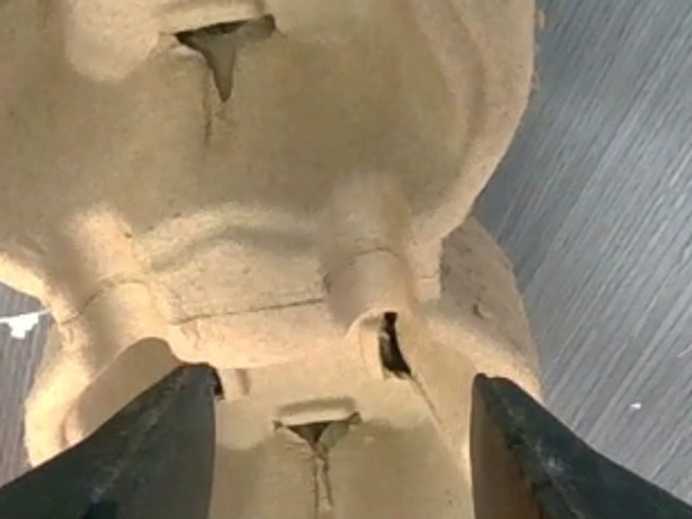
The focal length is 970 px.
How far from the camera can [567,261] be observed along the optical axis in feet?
0.890

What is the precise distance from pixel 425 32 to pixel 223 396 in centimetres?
12.4

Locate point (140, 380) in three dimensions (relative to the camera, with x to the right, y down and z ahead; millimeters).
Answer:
(-44, 26, 208)

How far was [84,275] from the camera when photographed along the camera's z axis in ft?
0.582

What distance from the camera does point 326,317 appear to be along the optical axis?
0.178 meters

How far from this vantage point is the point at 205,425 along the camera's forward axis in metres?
0.150

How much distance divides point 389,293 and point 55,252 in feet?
0.198

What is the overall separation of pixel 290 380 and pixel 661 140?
11.3 cm

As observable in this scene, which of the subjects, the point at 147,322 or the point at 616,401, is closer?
the point at 147,322

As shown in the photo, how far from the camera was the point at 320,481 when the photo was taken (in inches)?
9.54

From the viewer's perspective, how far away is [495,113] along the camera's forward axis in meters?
0.155

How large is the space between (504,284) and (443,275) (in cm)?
2.1

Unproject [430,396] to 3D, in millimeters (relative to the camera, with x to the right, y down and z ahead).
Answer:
(19, 31, 222)

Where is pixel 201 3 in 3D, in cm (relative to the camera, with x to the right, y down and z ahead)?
(-2.7, -4.7, 18.1)

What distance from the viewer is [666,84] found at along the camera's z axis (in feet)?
0.787

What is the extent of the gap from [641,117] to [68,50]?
0.465 feet

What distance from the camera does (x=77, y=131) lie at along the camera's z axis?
0.177m

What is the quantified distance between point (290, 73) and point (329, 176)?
0.075 ft

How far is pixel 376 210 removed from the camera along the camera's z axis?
0.172m
